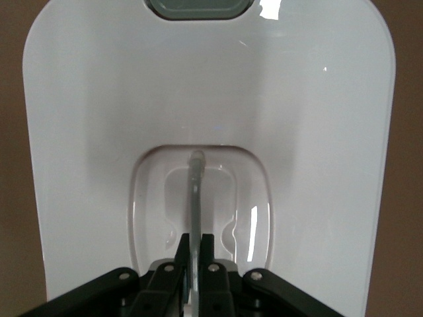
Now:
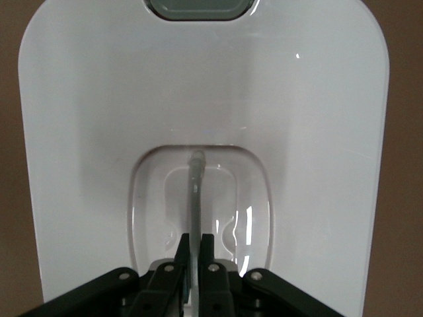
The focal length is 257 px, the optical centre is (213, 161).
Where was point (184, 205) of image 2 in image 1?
moved
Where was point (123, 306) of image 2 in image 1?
on the gripper
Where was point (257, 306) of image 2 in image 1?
on the gripper
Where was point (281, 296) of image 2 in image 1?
on the gripper
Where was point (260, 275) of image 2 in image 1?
on the gripper
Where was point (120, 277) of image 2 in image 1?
on the gripper
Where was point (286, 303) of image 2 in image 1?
on the gripper
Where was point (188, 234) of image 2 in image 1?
on the gripper
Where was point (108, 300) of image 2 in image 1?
on the gripper
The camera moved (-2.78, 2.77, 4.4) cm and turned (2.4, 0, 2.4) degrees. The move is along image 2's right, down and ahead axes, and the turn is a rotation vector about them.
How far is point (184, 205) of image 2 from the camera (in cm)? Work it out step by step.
Match in image 1: it moved, so can't triangulate
Depth ≈ 17.1 cm
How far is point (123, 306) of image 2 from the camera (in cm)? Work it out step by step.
Match in image 1: it moves with the camera, so can't triangulate
Depth ≈ 10.6 cm
